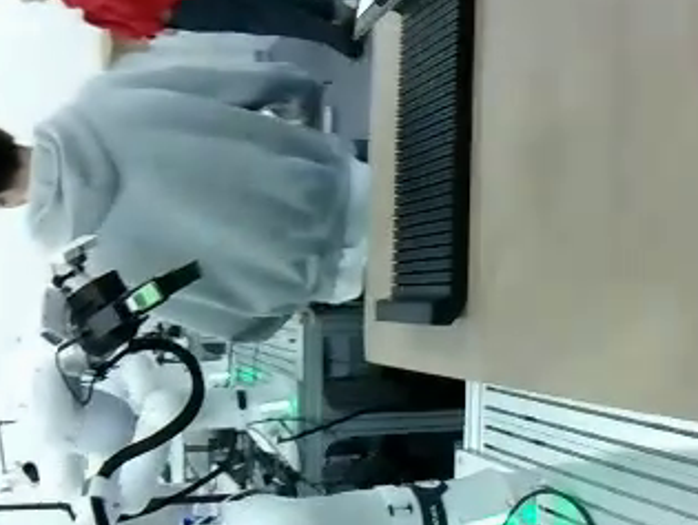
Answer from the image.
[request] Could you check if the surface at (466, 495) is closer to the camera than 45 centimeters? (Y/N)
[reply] N
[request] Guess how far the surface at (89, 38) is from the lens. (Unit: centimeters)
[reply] 493.2 centimeters
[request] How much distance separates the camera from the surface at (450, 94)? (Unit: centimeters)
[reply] 98.0 centimeters
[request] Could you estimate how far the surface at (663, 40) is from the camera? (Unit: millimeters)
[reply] 648 millimeters
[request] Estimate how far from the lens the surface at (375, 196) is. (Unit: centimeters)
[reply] 121.1 centimeters
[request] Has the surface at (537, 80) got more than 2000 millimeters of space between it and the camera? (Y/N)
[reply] N
